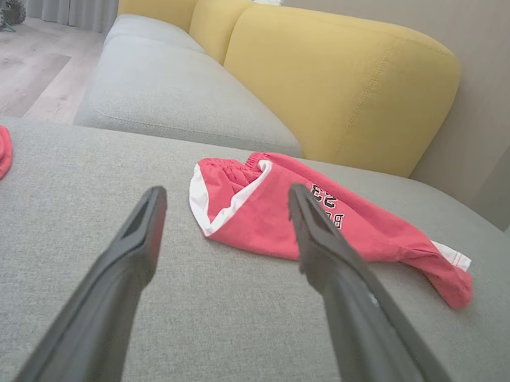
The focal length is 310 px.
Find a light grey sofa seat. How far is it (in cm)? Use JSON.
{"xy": [164, 92], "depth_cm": 77.2}
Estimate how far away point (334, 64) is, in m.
0.817
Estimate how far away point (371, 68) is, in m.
0.717
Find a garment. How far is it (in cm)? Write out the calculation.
Location: (237, 192)
Edge pixels: (190, 182), (469, 259)
Span in the image = √((469 - 190)² + (259 - 182)²) = 289 px
True span ≈ 36.4 cm
Depth = focal length × true span / span in the image = 310 × 36.4 / 289 = 39.0 cm
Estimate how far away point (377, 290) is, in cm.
6.5
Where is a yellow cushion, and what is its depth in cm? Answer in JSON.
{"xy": [217, 10], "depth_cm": 192.8}
